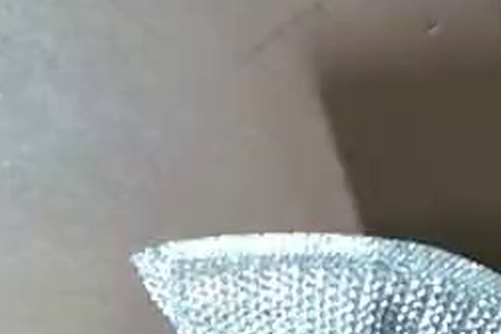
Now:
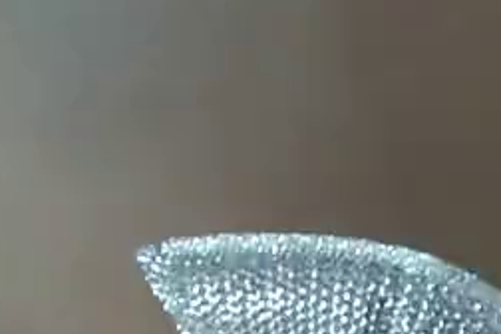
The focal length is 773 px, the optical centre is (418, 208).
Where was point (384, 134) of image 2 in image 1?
hidden
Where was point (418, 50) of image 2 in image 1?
[387, 229]
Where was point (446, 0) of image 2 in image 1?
[422, 168]
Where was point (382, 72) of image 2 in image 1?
hidden
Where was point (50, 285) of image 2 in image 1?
out of view
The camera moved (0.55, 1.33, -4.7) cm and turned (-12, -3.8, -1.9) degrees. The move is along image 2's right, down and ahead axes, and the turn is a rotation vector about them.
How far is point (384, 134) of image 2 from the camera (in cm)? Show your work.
Same point in image 1: hidden, so can't triangulate
Estimated depth ~ 25.8 cm
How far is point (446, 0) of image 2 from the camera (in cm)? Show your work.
Same point in image 1: (422, 168)
Lens distortion: small
Corrected for the turn = (422, 168) rotated by (12, 3.8, 1.9) degrees = (479, 2)
Parallax in x = 479 - 446 = 33 px
Pixels from centre = 479 - 418 = 61 px
Depth = (focal length * move right - pixels from centre * move ahead) / parallax = (773 * 0.55 - 61 * (-4.7)) / 33 = (425.15 - (-286.7)) / 33 = 711.85 / 33 = 21.6 cm
